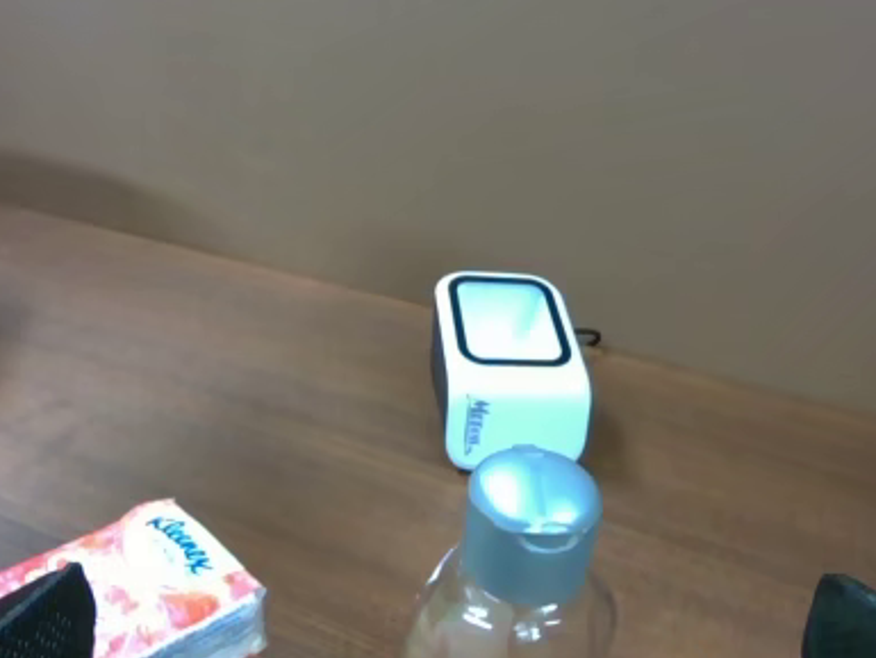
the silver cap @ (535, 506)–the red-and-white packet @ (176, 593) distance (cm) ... 10.3
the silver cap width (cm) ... 2.9
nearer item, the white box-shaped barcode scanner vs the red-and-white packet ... red-and-white packet
